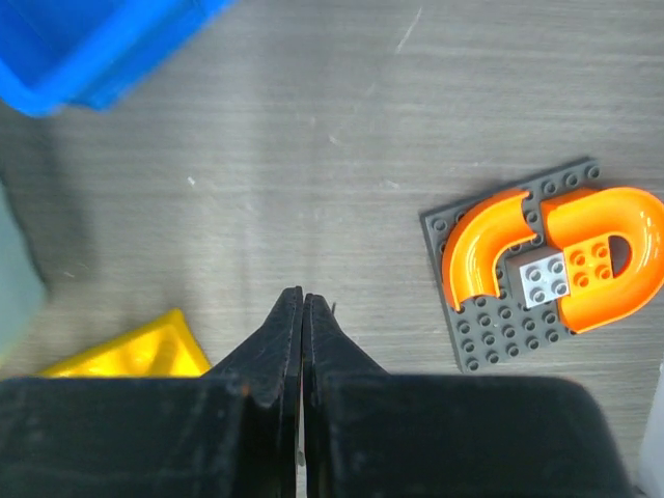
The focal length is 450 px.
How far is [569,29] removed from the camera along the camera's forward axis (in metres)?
0.299

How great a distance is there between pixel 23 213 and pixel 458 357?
316 mm

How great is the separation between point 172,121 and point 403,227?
0.167m

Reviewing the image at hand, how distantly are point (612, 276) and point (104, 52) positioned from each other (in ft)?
1.091

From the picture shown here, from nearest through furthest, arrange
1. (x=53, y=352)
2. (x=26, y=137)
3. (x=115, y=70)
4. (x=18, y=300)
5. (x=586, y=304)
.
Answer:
(x=115, y=70), (x=18, y=300), (x=26, y=137), (x=53, y=352), (x=586, y=304)

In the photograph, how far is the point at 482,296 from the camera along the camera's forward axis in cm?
32.0

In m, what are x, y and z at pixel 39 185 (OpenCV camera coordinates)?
(-0.184, -0.040, 0.273)

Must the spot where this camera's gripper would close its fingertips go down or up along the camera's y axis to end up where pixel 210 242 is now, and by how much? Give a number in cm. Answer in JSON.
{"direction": "up", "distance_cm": 2.2}

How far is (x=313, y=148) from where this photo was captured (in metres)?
0.293

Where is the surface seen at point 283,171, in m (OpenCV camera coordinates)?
(-0.032, -0.051, 0.294)

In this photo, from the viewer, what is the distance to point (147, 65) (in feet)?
0.829

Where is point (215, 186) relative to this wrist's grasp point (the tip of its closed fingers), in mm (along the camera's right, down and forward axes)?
(-66, -58, 140)

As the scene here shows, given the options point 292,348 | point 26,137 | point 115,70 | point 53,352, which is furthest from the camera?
point 53,352

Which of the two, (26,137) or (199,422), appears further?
(26,137)

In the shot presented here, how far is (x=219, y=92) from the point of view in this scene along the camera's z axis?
27.6cm

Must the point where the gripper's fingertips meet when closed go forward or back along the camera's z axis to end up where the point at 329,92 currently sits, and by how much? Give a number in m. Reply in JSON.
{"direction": "forward", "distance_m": 0.136}

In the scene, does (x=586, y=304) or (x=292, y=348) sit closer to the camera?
(x=292, y=348)

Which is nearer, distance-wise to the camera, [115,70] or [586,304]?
[115,70]

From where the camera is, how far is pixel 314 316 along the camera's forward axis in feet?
0.378

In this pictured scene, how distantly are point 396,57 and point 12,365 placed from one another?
0.332 metres

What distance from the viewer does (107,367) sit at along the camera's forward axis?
0.290 metres

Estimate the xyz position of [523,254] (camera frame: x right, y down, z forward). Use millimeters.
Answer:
(132, 4, 315)

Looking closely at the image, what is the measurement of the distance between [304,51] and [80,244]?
0.190m

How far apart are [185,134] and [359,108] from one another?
0.369 feet

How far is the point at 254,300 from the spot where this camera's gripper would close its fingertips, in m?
0.171

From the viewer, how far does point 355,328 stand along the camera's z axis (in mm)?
329

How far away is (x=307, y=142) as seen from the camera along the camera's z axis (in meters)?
0.291
